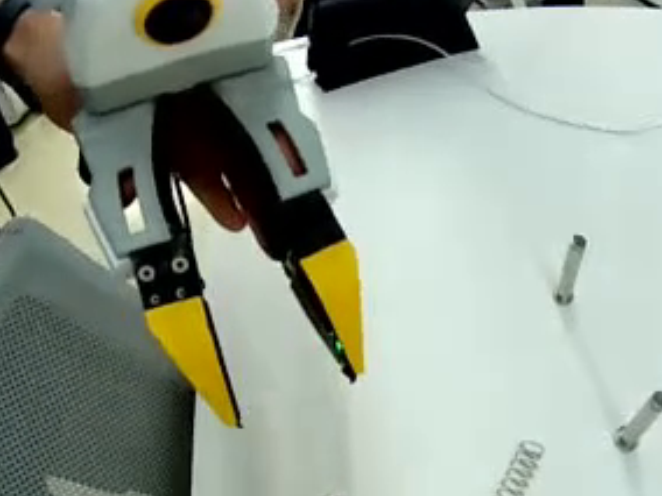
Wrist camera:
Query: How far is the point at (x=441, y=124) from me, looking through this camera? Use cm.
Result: About 49.7 cm
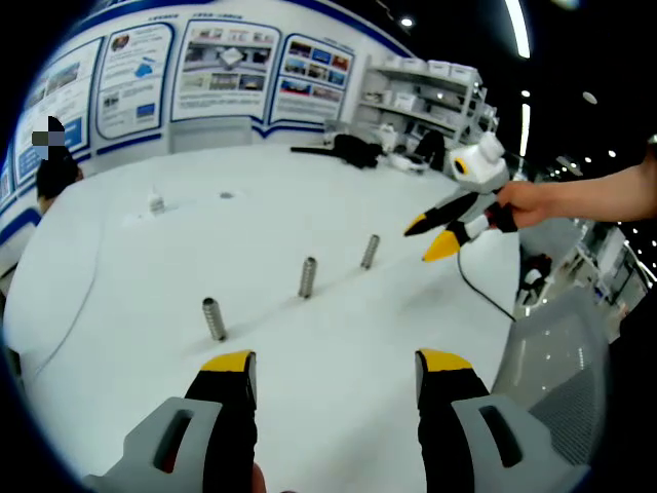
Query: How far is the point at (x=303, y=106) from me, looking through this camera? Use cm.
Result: About 201.8 cm
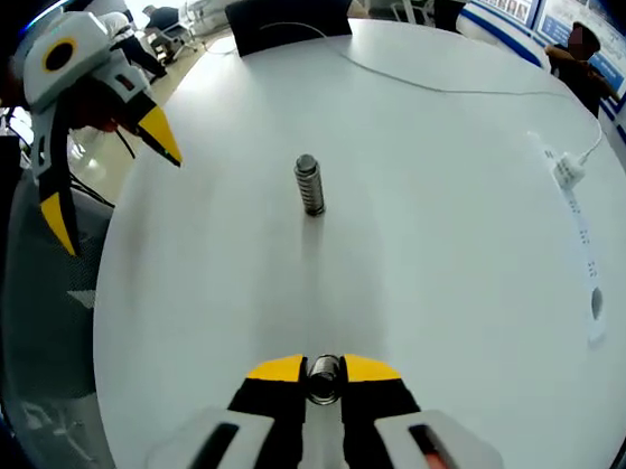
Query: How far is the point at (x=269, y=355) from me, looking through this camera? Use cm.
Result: About 14.5 cm
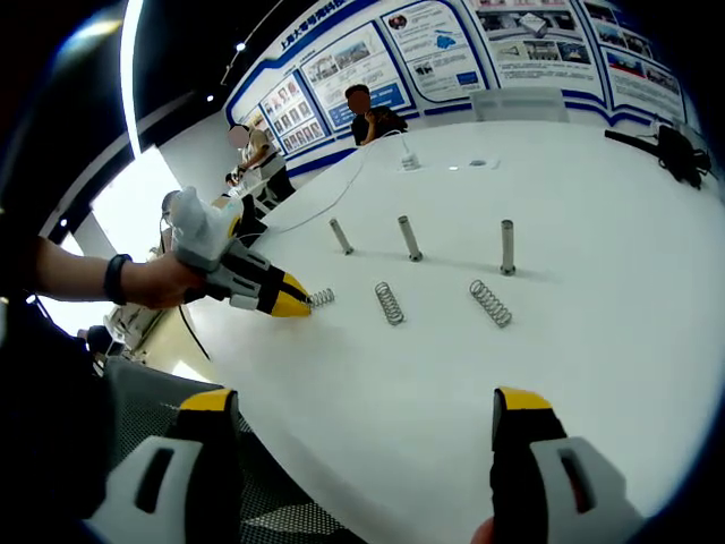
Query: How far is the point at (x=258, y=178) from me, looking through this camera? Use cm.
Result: About 212.2 cm
